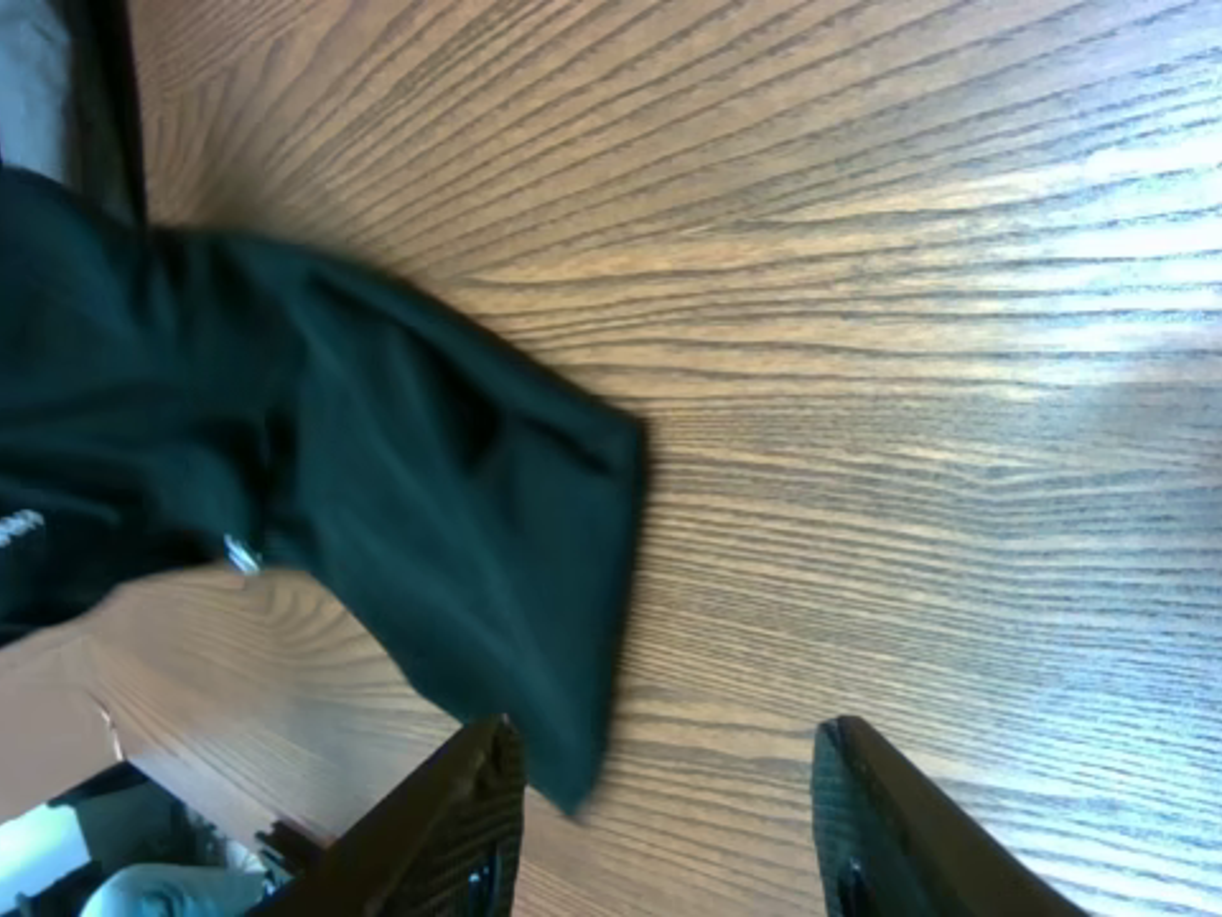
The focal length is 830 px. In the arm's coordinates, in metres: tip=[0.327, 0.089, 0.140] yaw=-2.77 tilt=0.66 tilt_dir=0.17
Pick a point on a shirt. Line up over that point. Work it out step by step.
Shirt: at (316, 436)
Where the gripper would land: (1027, 450)
Error right in the picture: about -0.323 m
Error up in the picture: about -0.051 m
Picture right, in the arm's axes = (cos(yaw), sin(yaw)) = (cos(-2.77), sin(-2.77)) = (-0.932, -0.363)
Picture up, in the arm's axes = (-sin(yaw), cos(yaw)) = (0.363, -0.932)
Move = error right * picture right + error up * picture up = -0.323 * (-0.932, -0.363) + (-0.051) * (0.363, -0.932) = (0.283, 0.165) m
Goal = tip + move = (0.327, 0.089) + (0.283, 0.165) = (0.610, 0.254) m
Distance to move = sqrt(0.283^2 + 0.165^2) = 0.328 m
Already lined up (within 0.02 m)? 0.328 >= 0.02, so no
